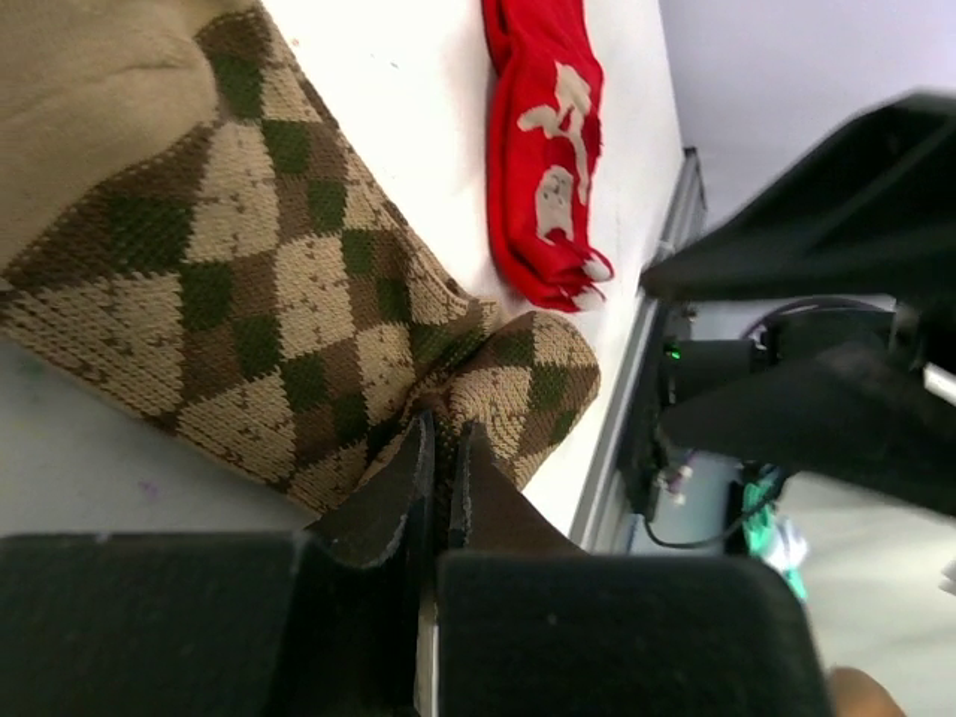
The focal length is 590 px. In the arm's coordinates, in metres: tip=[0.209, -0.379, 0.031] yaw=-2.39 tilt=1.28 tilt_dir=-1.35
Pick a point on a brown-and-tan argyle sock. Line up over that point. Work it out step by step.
Brown-and-tan argyle sock: at (211, 262)
Where the gripper would land: (396, 429)
Error right in the picture ≈ -0.061 m
Error up in the picture ≈ 0.031 m
Picture right, in the arm's axes = (cos(yaw), sin(yaw)) = (cos(-2.39), sin(-2.39)) = (-0.731, -0.683)
Picture up, in the arm's axes = (-sin(yaw), cos(yaw)) = (0.683, -0.731)
Move = error right × picture right + error up × picture up = -0.061 × (-0.731, -0.683) + 0.031 × (0.683, -0.731) = (0.066, 0.019) m
New position = tip + move = (0.209, -0.379) + (0.066, 0.019) = (0.275, -0.360) m
Distance to move = √(0.066² + 0.019²) = 0.069 m
Lined up already (within 0.02 m)? 0.069 ≥ 0.02, so no
